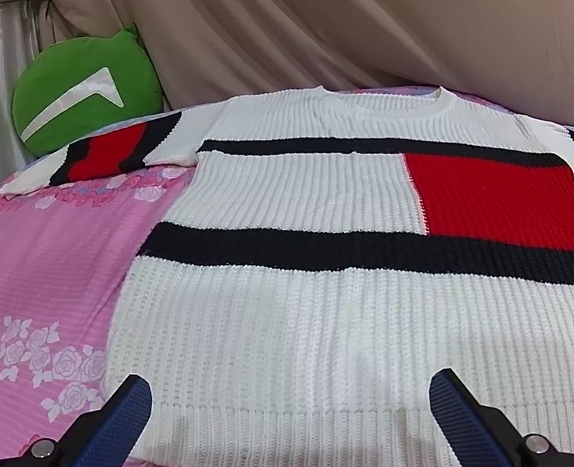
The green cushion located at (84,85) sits 56.6cm from the camera.
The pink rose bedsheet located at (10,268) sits 27.1cm from the camera.
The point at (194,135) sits 38.7cm from the camera.
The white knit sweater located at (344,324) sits 17.2cm from the camera.
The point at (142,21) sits 55.7cm from the camera.
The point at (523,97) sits 49.4cm from the camera.
